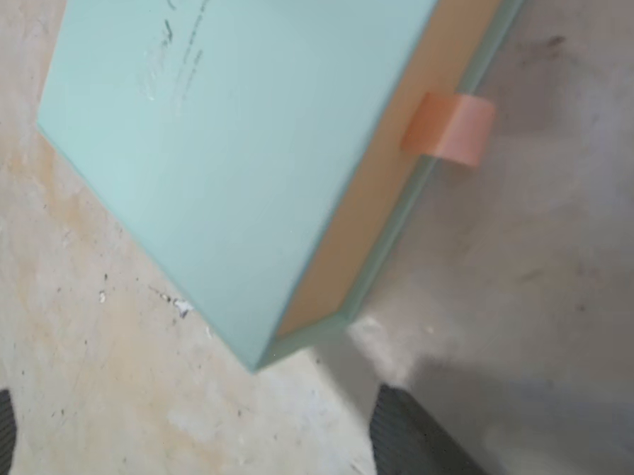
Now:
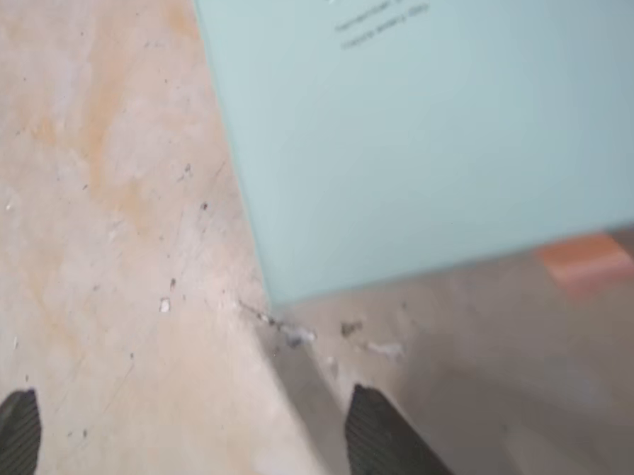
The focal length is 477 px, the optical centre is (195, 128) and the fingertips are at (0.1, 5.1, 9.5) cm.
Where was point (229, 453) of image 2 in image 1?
[152, 412]
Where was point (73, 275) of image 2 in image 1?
[44, 281]
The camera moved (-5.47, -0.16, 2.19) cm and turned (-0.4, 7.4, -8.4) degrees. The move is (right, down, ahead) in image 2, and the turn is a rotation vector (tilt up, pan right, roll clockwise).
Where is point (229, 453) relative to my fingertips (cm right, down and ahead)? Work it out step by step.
Match in image 1: (152, 412)
Lens distortion: small
With the camera's turn undone = (152, 412) rotated by (0.4, -7.4, 8.4) degrees = (47, 401)
Parallax in x = 47 − 229 = -182 px
Pixels from centre = 47 − 195 = -148 px
Depth = (focal length × move right − pixels from centre × move ahead) / parallax = (477 × (-5.47) − (-148) × 2.19) / (-182) = (-2609.19 − (-324.12)) / (-182) = -2285.07 / (-182) = 12.6 cm
Right of the camera ≈ 0.9 cm
Down from the camera ≈ 8.0 cm
Offset = (right, down, depth) − fingertips = (0.9, 8.0, 12.6) − (0.1, 5.1, 9.5) = (0.8, 2.9, 3.1) cm
Between the fingers? no
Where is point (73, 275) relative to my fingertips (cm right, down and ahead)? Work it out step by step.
Match in image 1: (44, 281)
Lens distortion: small
With the camera's turn undone = (44, 281) rotated by (0.4, -7.4, 8.4) degrees = (-49, 256)
Parallax in x = -49 − 73 = -122 px
Pixels from centre = -49 − 195 = -244 px
Depth = (focal length × move right − pixels from centre × move ahead) / parallax = (477 × (-5.47) − (-244) × 2.19) / (-122) = (-2609.19 − (-534.36)) / (-122) = -2074.83 / (-122) = 17.0 cm
Right of the camera ≈ -4.4 cm
Down from the camera ≈ 4.9 cm
Offset = (right, down, depth) − fingertips = (-4.4, 4.9, 17.0) − (0.1, 5.1, 9.5) = (-4.5, -0.2, 7.5) cm
Between the fingers? no
